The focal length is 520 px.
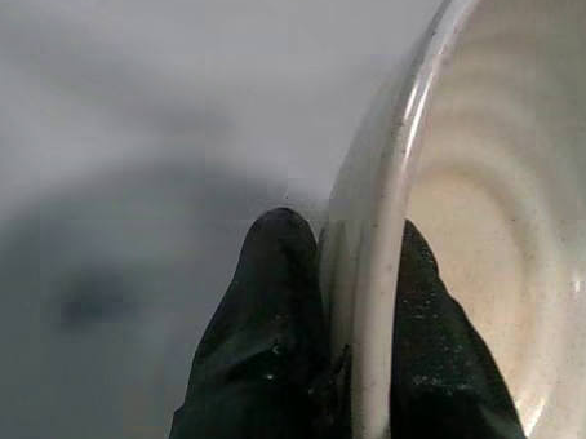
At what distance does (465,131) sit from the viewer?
12.9cm

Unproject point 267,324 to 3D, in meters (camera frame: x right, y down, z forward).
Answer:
(-0.003, 0.012, 0.063)

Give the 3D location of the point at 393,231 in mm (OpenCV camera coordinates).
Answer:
(12, 1, 61)

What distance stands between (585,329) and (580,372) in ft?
0.042

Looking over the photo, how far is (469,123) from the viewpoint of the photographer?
5.05 inches

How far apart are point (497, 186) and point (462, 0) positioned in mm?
87

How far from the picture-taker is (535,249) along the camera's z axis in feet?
0.502

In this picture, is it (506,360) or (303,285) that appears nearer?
(303,285)

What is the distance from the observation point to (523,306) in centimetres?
15.3

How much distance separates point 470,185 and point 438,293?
0.255ft

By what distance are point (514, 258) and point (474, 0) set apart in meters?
0.103

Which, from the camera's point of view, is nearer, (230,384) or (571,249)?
(230,384)

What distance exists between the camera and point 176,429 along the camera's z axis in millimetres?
62

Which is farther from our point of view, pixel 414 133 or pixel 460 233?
pixel 460 233

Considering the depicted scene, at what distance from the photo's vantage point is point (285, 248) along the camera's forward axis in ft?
0.239

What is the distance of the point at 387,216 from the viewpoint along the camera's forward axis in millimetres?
61

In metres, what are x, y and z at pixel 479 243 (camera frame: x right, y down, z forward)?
(0.051, 0.006, 0.143)

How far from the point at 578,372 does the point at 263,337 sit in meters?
0.137

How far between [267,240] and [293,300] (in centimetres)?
1.2

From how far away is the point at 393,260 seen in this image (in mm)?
62

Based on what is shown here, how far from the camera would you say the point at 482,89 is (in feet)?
0.407
